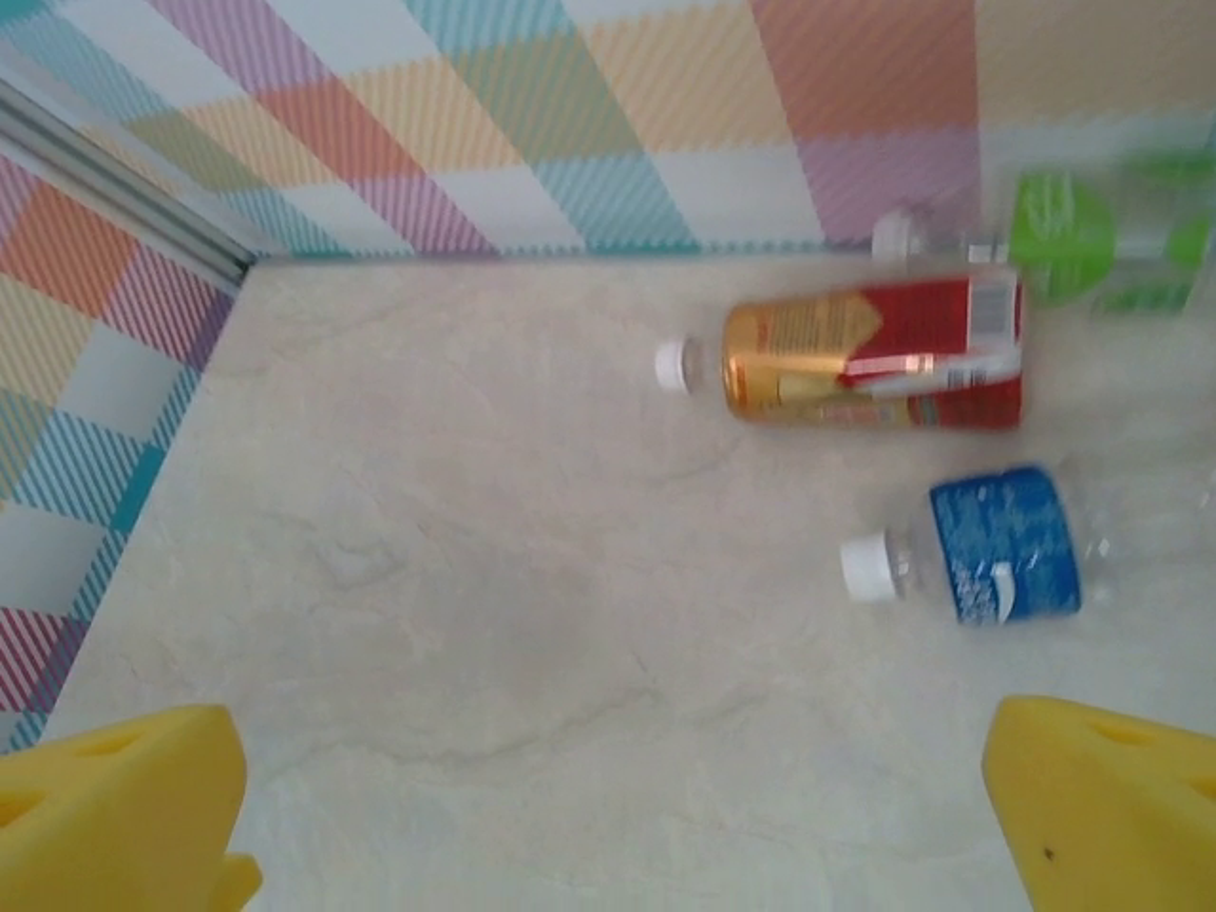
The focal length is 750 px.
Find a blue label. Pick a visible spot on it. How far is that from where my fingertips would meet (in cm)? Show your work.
Where the fingertips would meet: at (611, 740), depth ≈ 9.3 cm
Blue label: at (1002, 527), depth ≈ 29.2 cm
Ahead = object depth − fingertip depth = 29.2 − 9.3 = 19.9 cm
Right of the fingertips ≈ 15.7 cm
Down from the fingertips ≈ -0.8 cm
Distance = √(ahead² + right² + down²) = √(19.9² + 15.7² + (-0.8)²) = 25.4 cm
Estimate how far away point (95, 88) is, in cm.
54.2
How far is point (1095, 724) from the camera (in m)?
0.080
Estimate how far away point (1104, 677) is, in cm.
31.3
